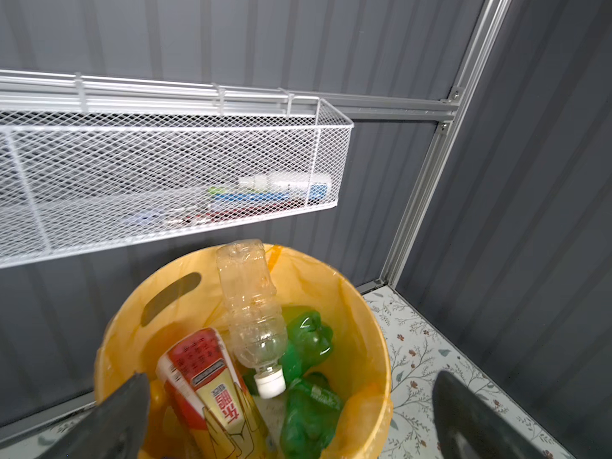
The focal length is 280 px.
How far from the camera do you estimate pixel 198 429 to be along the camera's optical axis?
0.859 ft

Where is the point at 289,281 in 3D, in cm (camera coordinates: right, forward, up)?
(-2.5, 40.0, -6.8)

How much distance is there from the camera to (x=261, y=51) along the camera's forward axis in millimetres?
366

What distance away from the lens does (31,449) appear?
0.40 m

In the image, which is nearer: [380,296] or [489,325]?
[489,325]

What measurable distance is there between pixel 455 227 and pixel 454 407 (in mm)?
692

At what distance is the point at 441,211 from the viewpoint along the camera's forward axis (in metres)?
0.72

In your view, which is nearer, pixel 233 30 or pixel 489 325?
pixel 233 30

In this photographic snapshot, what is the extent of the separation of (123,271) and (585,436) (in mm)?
862

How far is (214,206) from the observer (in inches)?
12.30

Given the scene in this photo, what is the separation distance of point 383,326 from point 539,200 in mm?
395

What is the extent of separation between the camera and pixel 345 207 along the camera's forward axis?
0.63 meters

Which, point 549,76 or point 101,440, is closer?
point 101,440

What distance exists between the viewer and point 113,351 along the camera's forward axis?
9.60 inches

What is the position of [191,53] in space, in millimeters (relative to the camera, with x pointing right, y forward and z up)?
(-134, 324, 192)

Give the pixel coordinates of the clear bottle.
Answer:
(252,315)

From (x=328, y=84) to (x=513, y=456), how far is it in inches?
18.13

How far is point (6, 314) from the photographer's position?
1.150ft
